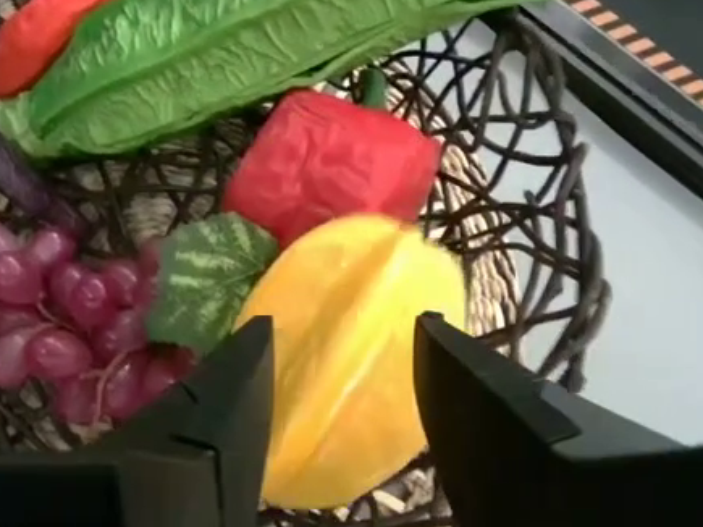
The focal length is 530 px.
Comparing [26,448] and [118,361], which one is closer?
[118,361]

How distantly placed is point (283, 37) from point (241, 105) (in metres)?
0.03

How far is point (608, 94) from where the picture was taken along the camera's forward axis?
1.051 feet

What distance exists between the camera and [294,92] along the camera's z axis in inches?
7.39

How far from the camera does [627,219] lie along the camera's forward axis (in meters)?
0.31

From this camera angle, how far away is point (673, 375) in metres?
0.29

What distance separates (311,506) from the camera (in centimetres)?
14.0

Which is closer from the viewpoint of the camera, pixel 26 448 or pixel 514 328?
pixel 514 328

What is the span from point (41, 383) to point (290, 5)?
0.590 ft

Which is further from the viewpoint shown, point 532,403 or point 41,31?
point 41,31

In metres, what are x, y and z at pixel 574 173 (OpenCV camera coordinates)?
(0.068, -0.028, 0.167)

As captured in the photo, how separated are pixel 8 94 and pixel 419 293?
199mm

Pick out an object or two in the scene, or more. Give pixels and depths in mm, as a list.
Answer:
- red pepper [333, 159]: 181 mm
- orange carrot [57, 25]: 201 mm
- yellow mango [348, 354]: 136 mm

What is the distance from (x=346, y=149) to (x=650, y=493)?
0.490 feet

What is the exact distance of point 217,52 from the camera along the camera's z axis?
179 millimetres

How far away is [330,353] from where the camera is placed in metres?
0.14

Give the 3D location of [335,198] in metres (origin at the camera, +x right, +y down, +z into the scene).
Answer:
(-0.006, -0.023, 0.182)

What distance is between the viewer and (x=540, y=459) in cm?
6.2
